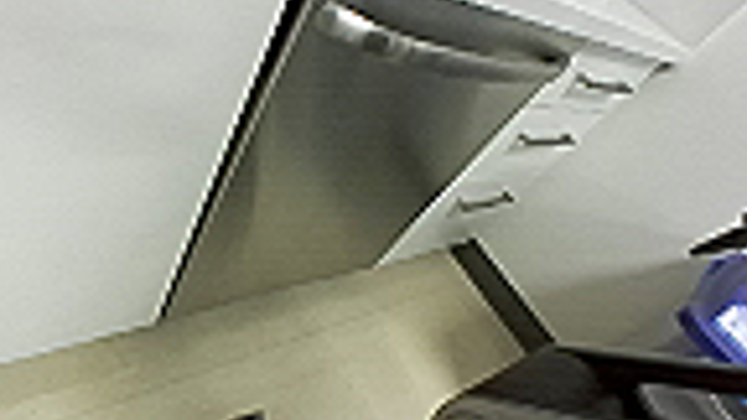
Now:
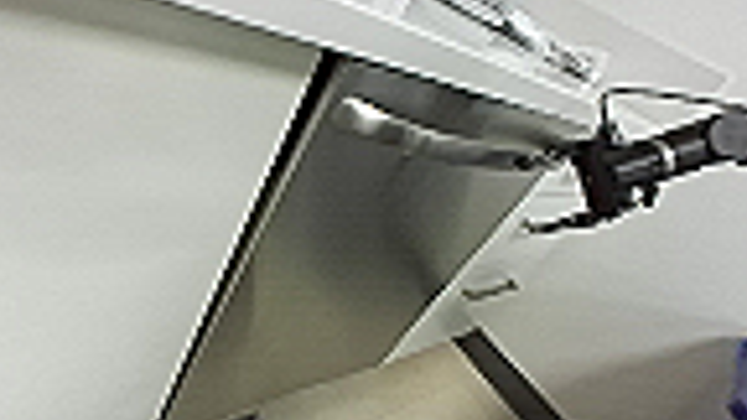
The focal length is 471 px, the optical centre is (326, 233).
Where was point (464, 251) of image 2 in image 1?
[459, 160]
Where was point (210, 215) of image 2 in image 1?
[203, 114]
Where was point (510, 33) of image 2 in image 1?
out of view
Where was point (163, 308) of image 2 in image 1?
[165, 199]
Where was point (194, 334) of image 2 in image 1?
[194, 223]
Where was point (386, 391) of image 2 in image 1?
[379, 291]
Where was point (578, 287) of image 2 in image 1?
[572, 204]
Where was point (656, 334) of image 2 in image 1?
[639, 251]
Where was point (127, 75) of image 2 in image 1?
out of view
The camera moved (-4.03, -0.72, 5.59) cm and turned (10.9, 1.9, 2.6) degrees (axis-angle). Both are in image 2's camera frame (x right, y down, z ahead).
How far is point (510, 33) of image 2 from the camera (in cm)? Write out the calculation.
Match in image 1: out of view, so can't triangulate
Depth by eye ~ 113.9 cm
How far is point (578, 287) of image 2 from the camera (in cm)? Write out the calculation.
Match in image 1: (572, 204)
Lens distortion: small
With the camera's turn undone = (572, 204) rotated by (-10.9, -1.9, -2.6) degrees = (554, 283)
Shift in x = 554 - 578 = -24 px
Pixels from centre = 554 - 326 = 228 px
Depth = (focal length * move right - pixels from centre * move ahead) / shift = (471 * (-4.03) - 228 * 5.59) / (-24) = (-1898.13 - 1274.52) / (-24) = -3172.65 / (-24) = 132.2 cm
